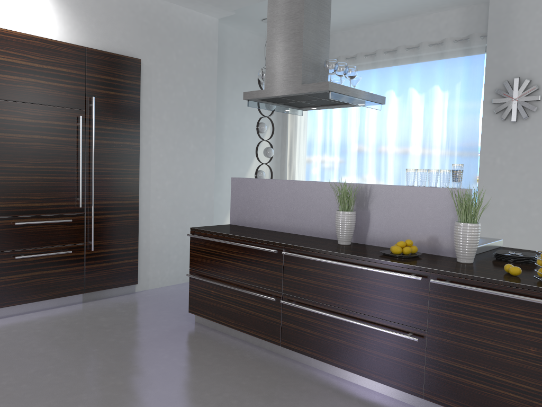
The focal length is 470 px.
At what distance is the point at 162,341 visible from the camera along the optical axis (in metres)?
3.72

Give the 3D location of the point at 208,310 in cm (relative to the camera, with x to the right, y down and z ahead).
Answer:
(-53, 91, 400)

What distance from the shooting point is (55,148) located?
4348 mm

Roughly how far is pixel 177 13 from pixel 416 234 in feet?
12.3

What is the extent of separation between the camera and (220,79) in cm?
694

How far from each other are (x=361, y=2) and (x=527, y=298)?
15.2ft

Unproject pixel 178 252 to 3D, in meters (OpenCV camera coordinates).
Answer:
(-1.09, 0.58, 5.54)

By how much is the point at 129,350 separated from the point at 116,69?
9.13 ft

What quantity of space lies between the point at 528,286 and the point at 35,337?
350 centimetres

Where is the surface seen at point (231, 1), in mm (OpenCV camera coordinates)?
(-431, -2202, 5133)

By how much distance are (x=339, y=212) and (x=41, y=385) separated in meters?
2.25

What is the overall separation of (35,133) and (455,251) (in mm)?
3629

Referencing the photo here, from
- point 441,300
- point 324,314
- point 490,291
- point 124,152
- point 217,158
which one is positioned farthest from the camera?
point 217,158

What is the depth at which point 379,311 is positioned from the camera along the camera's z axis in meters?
2.88

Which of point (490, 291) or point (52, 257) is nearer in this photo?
point (490, 291)

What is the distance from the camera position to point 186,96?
17.9 feet

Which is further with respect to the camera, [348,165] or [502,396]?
[348,165]

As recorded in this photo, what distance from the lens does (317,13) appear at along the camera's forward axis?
158 inches

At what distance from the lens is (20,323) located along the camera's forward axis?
13.2 ft

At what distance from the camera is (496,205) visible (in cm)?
556

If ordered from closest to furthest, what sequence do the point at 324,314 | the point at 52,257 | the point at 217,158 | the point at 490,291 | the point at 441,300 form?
the point at 490,291 → the point at 441,300 → the point at 324,314 → the point at 52,257 → the point at 217,158

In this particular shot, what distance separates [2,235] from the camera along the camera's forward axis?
4.07 meters

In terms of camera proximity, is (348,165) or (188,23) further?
(348,165)
